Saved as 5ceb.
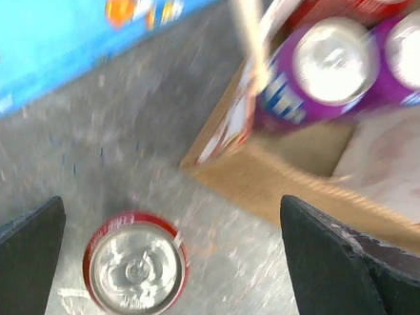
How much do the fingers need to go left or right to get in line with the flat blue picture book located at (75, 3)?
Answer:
My estimate is 86 mm to the left.
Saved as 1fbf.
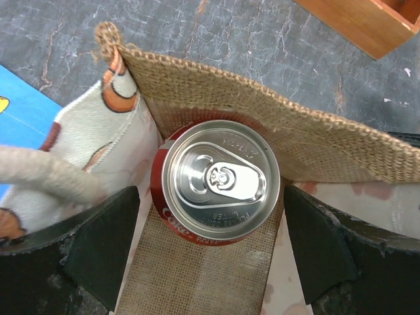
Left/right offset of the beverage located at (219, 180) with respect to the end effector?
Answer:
From here, 5 mm to the right.
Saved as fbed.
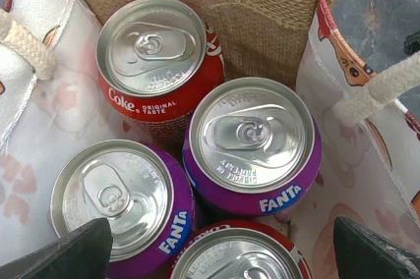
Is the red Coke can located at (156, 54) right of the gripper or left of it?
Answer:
My answer: left.
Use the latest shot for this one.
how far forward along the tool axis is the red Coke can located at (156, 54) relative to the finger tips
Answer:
Around 79 mm forward.
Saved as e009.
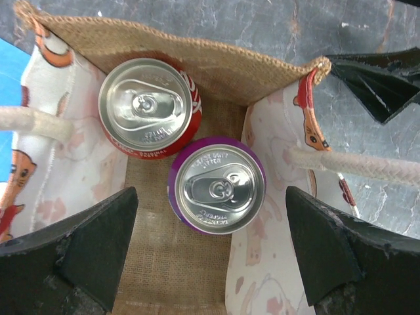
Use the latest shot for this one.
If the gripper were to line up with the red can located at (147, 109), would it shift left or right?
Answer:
My answer: left.
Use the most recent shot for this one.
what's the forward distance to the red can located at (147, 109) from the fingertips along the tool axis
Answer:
Approx. 36 mm.
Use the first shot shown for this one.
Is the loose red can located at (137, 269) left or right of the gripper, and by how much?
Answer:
Roughly 20 mm to the left for the loose red can located at (137, 269).
